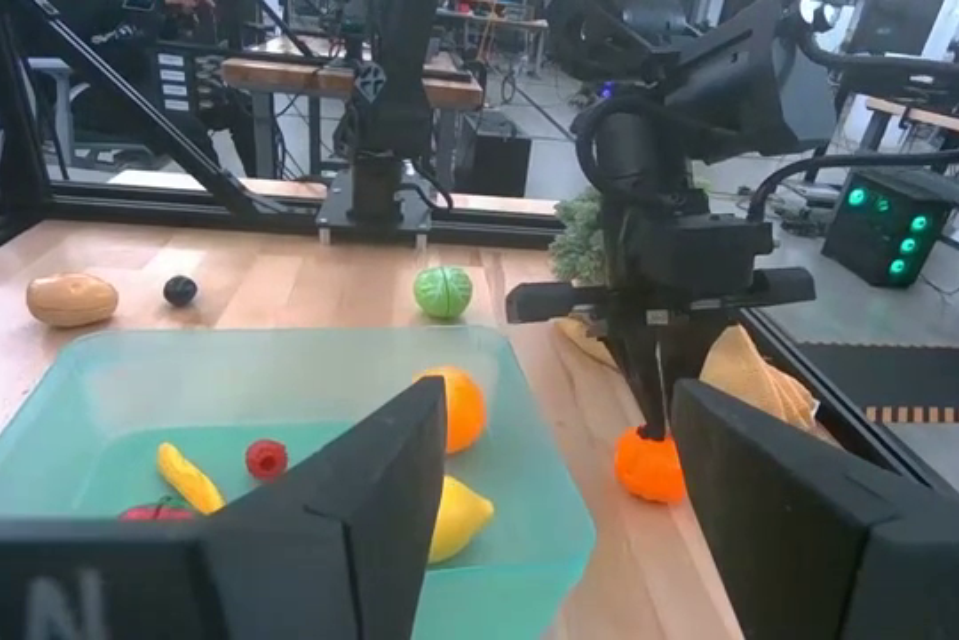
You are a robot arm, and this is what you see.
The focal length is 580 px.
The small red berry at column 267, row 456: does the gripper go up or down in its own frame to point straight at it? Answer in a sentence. In the end effector's frame, the vertical direction toward the small red berry at column 267, row 456 is down.
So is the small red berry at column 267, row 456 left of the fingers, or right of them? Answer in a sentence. To grasp the small red berry at column 267, row 456, the jaws have to slide left.
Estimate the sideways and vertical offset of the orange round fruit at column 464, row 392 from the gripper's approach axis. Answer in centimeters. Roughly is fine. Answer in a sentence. The in-plane displacement from the gripper axis to the orange round fruit at column 464, row 392 amounts to 3 cm left and 11 cm down.
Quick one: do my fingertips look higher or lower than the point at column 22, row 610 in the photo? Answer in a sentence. The fingertips are higher in the photo.
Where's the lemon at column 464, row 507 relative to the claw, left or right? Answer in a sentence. Relative to the gripper, the lemon at column 464, row 507 is on the left.
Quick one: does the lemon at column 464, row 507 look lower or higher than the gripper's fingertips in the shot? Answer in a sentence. In the shot, the lemon at column 464, row 507 appears lower than the gripper's fingertips.
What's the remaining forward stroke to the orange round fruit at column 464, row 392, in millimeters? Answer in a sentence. The axial distance from the jaws to the orange round fruit at column 464, row 392 is 217 mm.
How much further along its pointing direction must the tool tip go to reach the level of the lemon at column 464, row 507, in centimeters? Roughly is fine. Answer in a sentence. To be level with the lemon at column 464, row 507, the gripper must still advance 14 cm.
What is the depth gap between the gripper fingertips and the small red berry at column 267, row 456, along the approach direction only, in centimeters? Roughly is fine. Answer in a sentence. Depth-wise, along the approach, the small red berry at column 267, row 456 lies in front of the fingers by 18 cm.
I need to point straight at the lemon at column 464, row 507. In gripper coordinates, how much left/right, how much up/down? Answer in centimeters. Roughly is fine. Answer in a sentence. The sideways and vertical offset from the gripper's axis to the lemon at column 464, row 507 is 3 cm left and 14 cm down.
